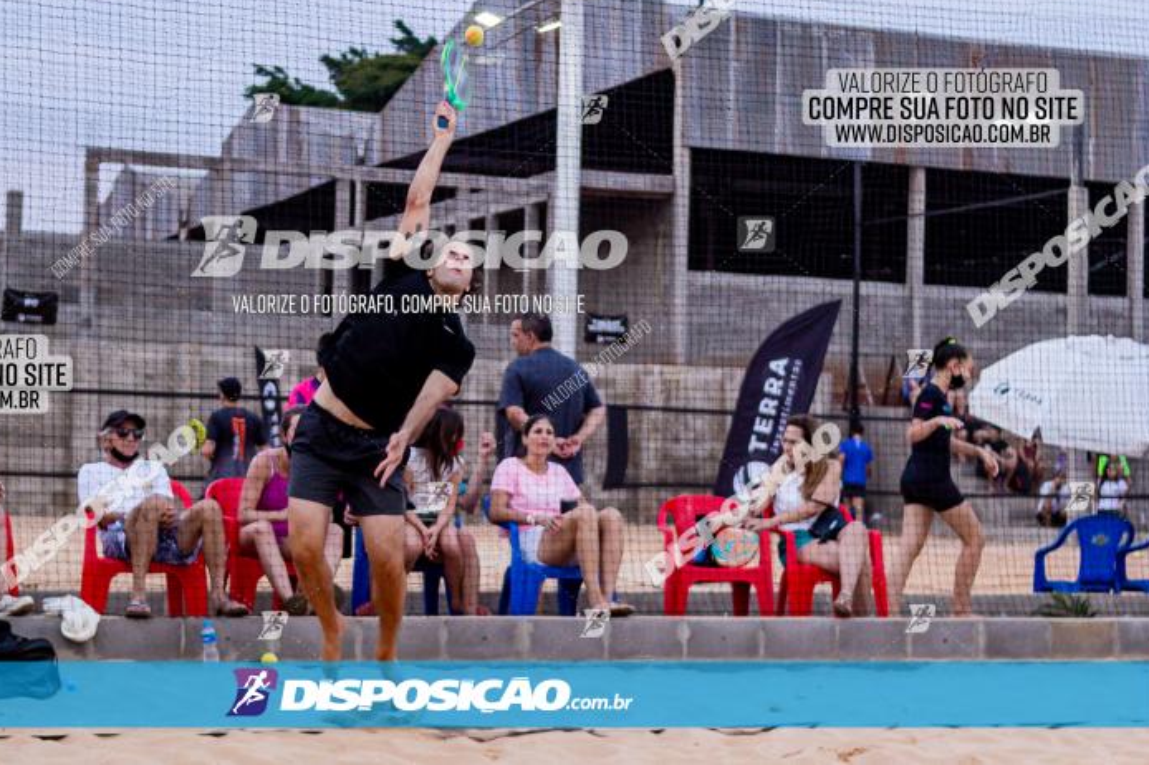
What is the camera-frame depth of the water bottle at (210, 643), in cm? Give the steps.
Opposite edges: (209, 619), (211, 661)
Actual size across the view ≈ 17.8 cm
Apparent size = √((211 - 209)² + (661 - 619)²) = 42 px
Focal length ≈ 1670 px
Distance from the camera = focal length · actual size / apparent size = 1670 · 17.8 / 42 = 707.8 cm
